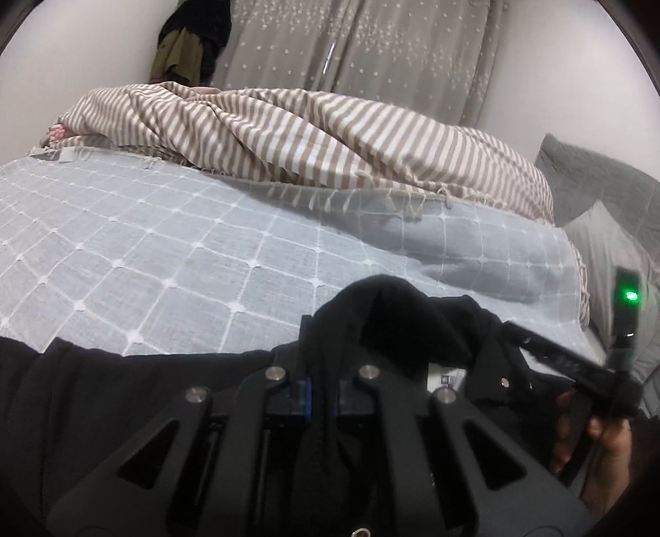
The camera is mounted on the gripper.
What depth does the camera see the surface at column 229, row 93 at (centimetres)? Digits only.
42.7
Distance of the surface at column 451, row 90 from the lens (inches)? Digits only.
56.5
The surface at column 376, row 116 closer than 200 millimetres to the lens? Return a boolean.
false
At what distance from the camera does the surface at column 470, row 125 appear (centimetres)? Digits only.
157.5
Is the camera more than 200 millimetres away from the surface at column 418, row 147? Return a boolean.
true
